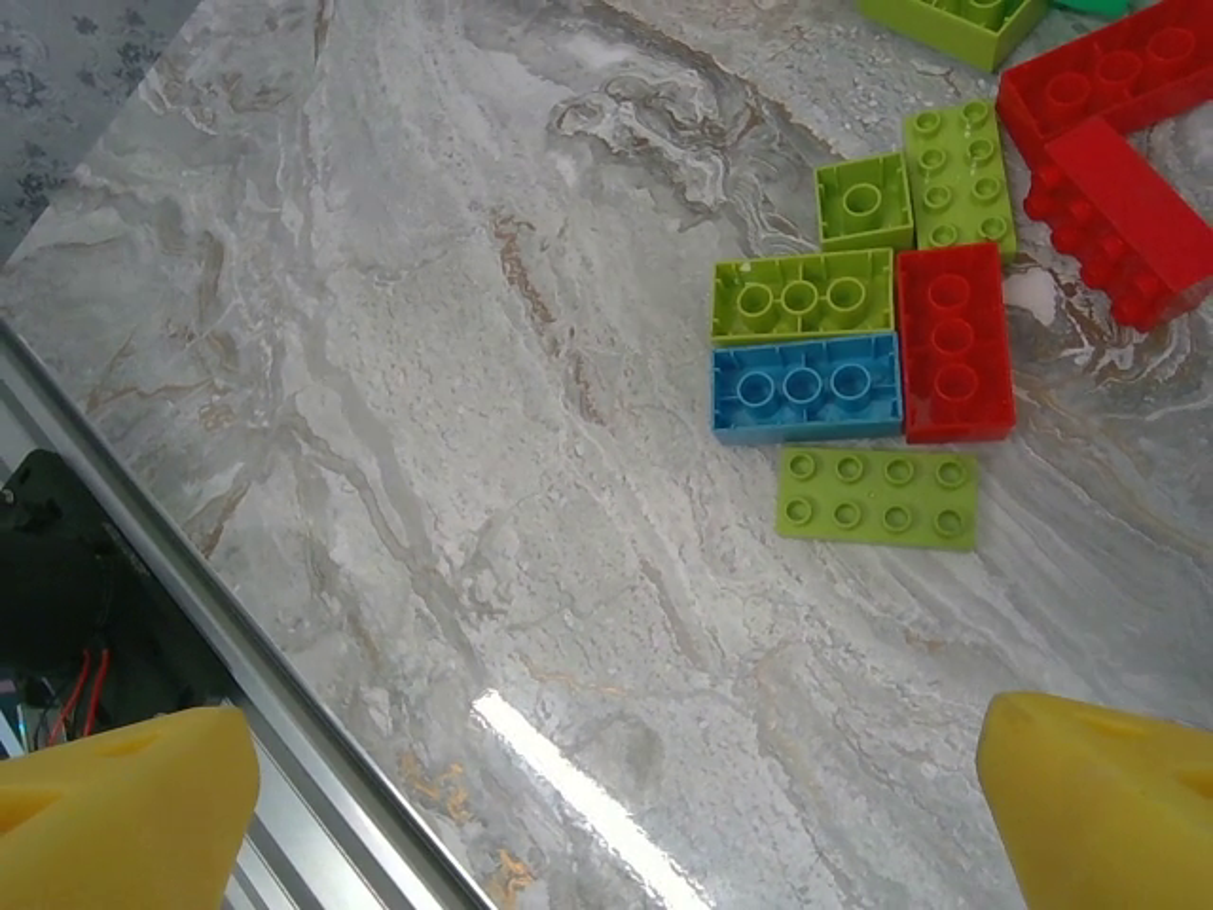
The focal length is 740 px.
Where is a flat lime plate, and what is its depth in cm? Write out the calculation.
Position in the image: (880, 497)
Opposite edges: (778, 488), (977, 502)
Size in the image = √((977 - 778)² + (502 - 488)²) = 199 px
Physical size ≈ 6.4 cm
Distance = focal length · physical size / size in the image = 740 · 6.4 / 199 = 23.8 cm
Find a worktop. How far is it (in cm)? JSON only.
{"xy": [436, 380], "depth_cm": 33.6}
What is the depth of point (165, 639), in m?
0.340
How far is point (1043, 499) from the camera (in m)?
0.241
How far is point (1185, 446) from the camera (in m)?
0.231
